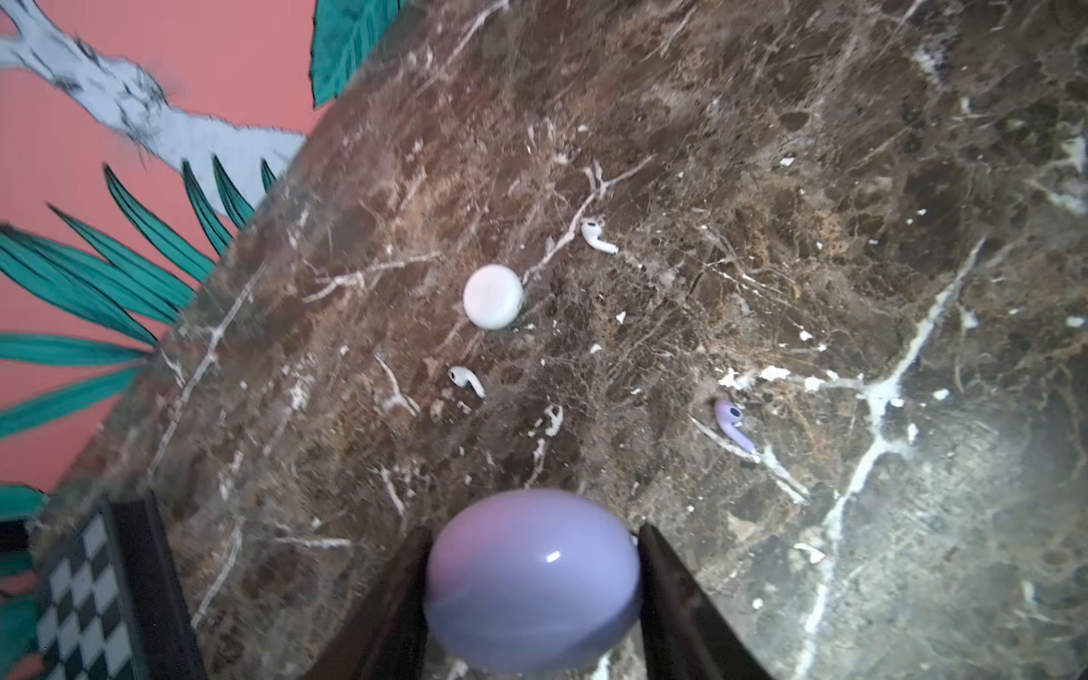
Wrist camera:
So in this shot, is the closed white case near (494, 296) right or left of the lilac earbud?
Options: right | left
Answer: left
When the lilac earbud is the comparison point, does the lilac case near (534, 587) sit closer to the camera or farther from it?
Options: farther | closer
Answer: closer
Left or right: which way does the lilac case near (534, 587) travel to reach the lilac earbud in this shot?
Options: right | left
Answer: right
